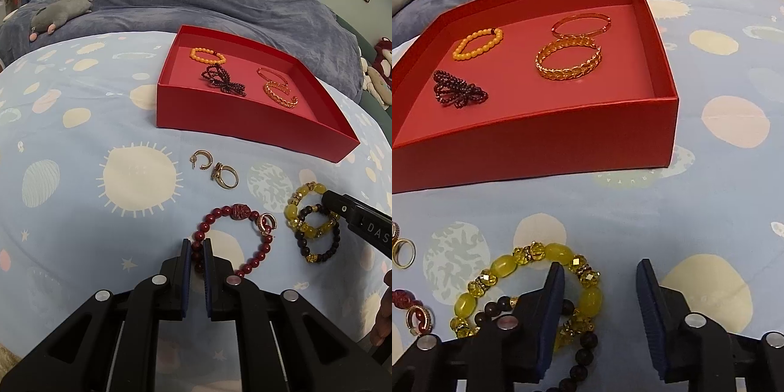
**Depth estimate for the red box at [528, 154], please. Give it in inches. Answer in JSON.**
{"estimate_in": 5.4}

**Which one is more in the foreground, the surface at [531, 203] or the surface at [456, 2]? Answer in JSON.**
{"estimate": "surface at [531, 203]"}

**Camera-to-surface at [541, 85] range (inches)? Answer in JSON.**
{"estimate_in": 7.9}

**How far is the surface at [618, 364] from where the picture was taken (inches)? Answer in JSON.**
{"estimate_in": 4.1}

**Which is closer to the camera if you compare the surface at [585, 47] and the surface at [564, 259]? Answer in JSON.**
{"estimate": "surface at [564, 259]"}

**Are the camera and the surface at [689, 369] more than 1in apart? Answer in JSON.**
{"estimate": true}

